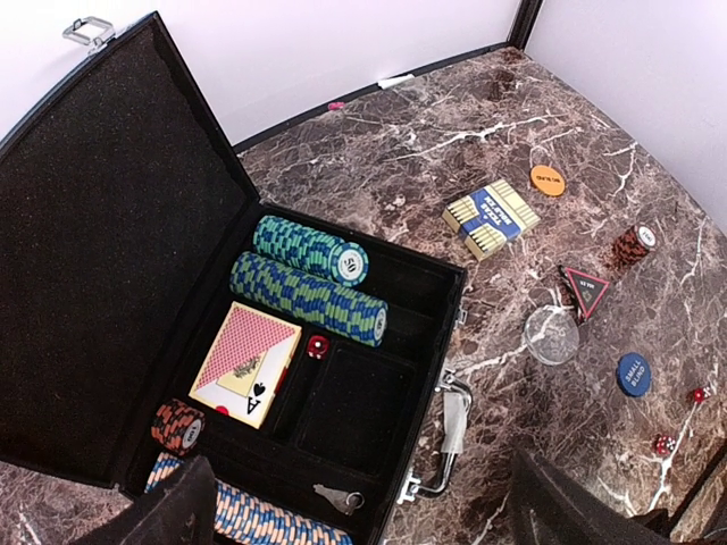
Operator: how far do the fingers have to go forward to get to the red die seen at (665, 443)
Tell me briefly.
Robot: 5.2 in more.
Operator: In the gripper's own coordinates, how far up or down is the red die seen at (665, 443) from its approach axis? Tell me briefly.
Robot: Around 7.5 in down, I think.
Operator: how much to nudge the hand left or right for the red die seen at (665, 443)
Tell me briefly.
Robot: Probably 12.6 in right.
